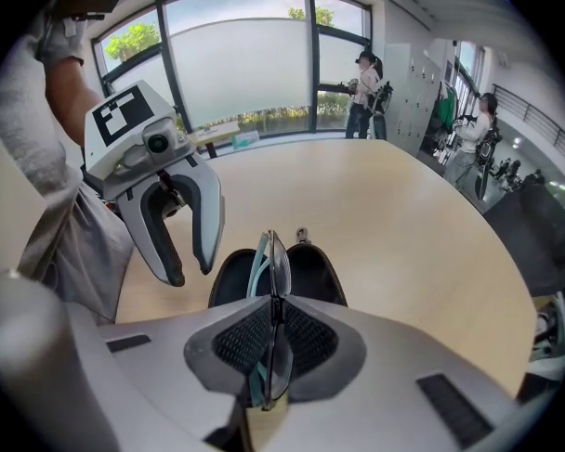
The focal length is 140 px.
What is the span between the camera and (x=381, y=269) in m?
0.184

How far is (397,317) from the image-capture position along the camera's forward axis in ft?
0.448

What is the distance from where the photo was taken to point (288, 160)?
418mm

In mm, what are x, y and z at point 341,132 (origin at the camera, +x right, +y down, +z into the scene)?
(1002, -1590, 2026)

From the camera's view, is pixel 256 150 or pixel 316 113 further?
pixel 316 113

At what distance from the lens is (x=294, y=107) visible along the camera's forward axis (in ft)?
5.439

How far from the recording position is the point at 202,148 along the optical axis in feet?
5.523

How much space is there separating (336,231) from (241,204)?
202 millimetres

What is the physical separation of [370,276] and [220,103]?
2255mm

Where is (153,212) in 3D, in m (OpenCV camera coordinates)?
(-0.122, -0.014, 0.104)

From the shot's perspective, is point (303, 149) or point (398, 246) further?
point (303, 149)

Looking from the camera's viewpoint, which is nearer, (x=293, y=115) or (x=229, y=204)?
(x=229, y=204)

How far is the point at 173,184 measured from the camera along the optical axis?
117mm

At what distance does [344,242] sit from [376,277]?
0.244 ft

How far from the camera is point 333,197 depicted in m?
0.294

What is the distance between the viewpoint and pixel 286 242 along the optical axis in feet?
0.746

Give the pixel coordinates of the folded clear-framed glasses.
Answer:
(278, 251)

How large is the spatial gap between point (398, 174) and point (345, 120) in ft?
7.835
